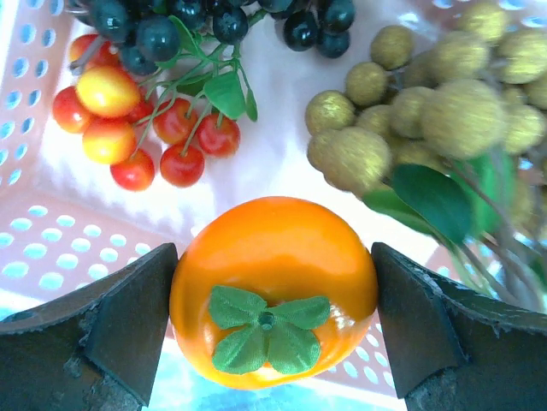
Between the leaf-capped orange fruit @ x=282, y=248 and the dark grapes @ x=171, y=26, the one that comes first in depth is the leaf-capped orange fruit.
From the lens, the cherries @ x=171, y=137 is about 17.8 centimetres away.
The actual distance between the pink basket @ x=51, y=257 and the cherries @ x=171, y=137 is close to 8.2 centimetres.
